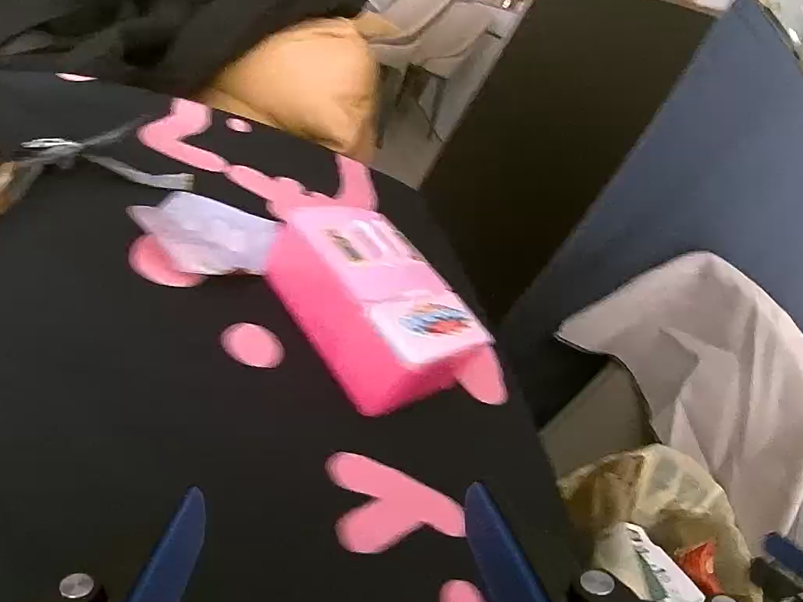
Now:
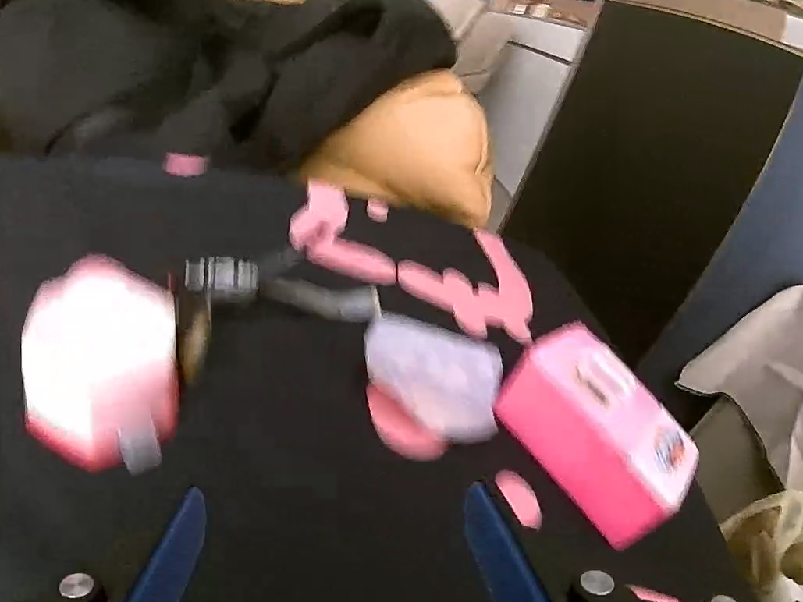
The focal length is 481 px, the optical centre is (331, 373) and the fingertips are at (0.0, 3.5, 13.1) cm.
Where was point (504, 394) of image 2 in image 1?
[272, 256]
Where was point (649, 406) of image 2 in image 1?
[425, 283]
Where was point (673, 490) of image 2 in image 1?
[419, 352]
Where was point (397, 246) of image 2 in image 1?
[241, 151]
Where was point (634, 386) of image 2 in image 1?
[408, 259]
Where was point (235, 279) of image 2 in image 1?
[57, 146]
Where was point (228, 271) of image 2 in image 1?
[54, 141]
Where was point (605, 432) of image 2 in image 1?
[344, 283]
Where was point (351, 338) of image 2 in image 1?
[149, 200]
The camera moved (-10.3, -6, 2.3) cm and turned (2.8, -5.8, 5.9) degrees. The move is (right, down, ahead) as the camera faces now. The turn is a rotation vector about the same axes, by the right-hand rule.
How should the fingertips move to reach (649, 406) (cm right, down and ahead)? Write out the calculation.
Match in image 1: (425, 283)
Lens distortion: too large to triangulate
Estimated depth ≈ 22.1 cm
Right of the camera ≈ 17.4 cm
Down from the camera ≈ 1.8 cm
From the fingertips = (right, down, depth) − fingertips = (17.4, 1.8, 22.1) − (0.0, 3.5, 13.1) = (17.4, -1.7, 9.0) cm
Would closing now pinch that exact spot? no
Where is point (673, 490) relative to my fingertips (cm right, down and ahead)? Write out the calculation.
Match in image 1: (419, 352)
Lens distortion: too large to triangulate
Estimated depth ≈ 18.1 cm
Right of the camera ≈ 16.2 cm
Down from the camera ≈ 5.6 cm
From the fingertips = (right, down, depth) − fingertips = (16.2, 5.6, 18.1) − (0.0, 3.5, 13.1) = (16.2, 2.1, 5.0) cm
Would closing now pinch that exact spot? no
